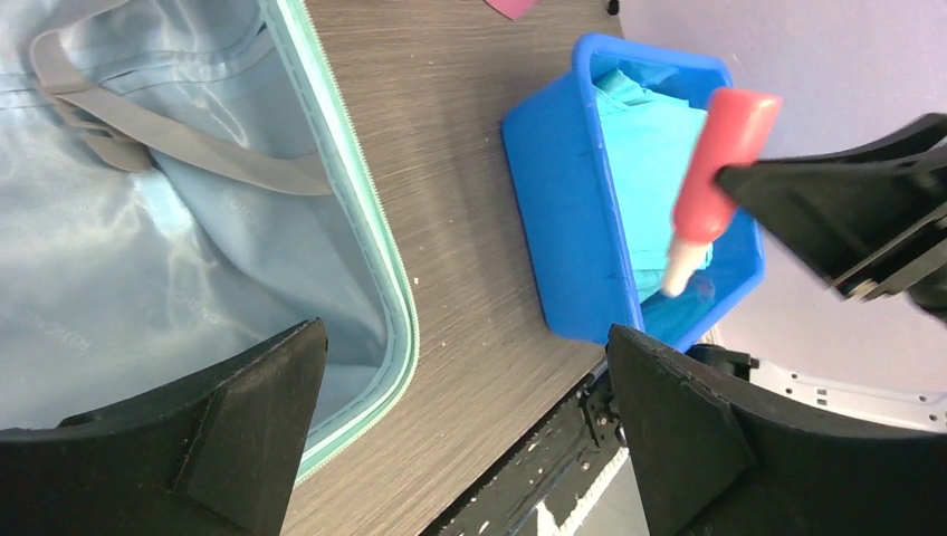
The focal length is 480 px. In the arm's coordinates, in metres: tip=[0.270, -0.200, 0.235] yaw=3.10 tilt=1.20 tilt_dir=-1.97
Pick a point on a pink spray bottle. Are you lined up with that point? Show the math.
Pink spray bottle: pixel (740, 111)
Spot straight below the gripper: (234, 346)
Error right in the picture ≈ 0.160 m
Error up in the picture ≈ 0.119 m
Picture right, in the arm's axes = (cos(yaw), sin(yaw)) = (cos(3.10), sin(3.10)) = (-0.999, 0.042)
Picture up, in the arm's axes = (-sin(yaw), cos(yaw)) = (-0.042, -0.999)
Move = error right * picture right + error up * picture up = 0.160 * (-0.999, 0.042) + 0.119 * (-0.042, -0.999) = (-0.165, -0.112) m
Target = tip + move = (0.270, -0.200) + (-0.165, -0.112) = (0.105, -0.312) m
Length of the move = sqrt((-0.165)^2 + (-0.112)^2) = 0.199 m
Lined up (within 0.02 m)? 0.199 >= 0.02, so no
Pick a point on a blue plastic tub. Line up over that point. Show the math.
Blue plastic tub: pixel (557, 153)
Spot straight below the gripper: (234, 346)
Error right in the picture ≈ 0.242 m
Error up in the picture ≈ 0.180 m
Picture right, in the arm's axes = (cos(yaw), sin(yaw)) = (cos(3.10), sin(3.10)) = (-0.999, 0.042)
Picture up, in the arm's axes = (-sin(yaw), cos(yaw)) = (-0.042, -0.999)
Move = error right * picture right + error up * picture up = 0.242 * (-0.999, 0.042) + 0.180 * (-0.042, -0.999) = (-0.249, -0.170) m
Target = tip + move = (0.270, -0.200) + (-0.249, -0.170) = (0.021, -0.370) m
Length of the move = sqrt((-0.249)^2 + (-0.170)^2) = 0.301 m
Lined up before the move (within 0.02 m)? 0.301 >= 0.02, so no
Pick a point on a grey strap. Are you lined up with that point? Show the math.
Grey strap: pixel (133, 127)
Spot straight below the gripper: (234, 346)
Error right in the picture ≈ -0.073 m
Error up in the picture ≈ 0.111 m
Picture right, in the arm's axes = (cos(yaw), sin(yaw)) = (cos(3.10), sin(3.10)) = (-0.999, 0.042)
Picture up, in the arm's axes = (-sin(yaw), cos(yaw)) = (-0.042, -0.999)
Move = error right * picture right + error up * picture up = -0.073 * (-0.999, 0.042) + 0.111 * (-0.042, -0.999) = (0.068, -0.114) m
Target = tip + move = (0.270, -0.200) + (0.068, -0.114) = (0.338, -0.314) m
Length of the move = sqrt(0.068^2 + (-0.114)^2) = 0.133 m
Lined up (within 0.02 m)? 0.133 >= 0.02, so no
